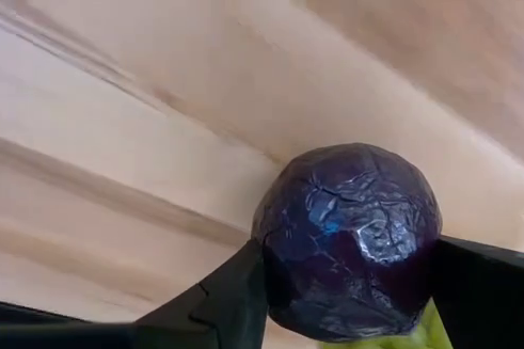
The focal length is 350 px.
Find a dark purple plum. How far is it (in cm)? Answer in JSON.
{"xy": [346, 240], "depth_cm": 8.4}
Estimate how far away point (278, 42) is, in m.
0.108
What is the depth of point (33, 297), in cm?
16.2
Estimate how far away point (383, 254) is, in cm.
8.5
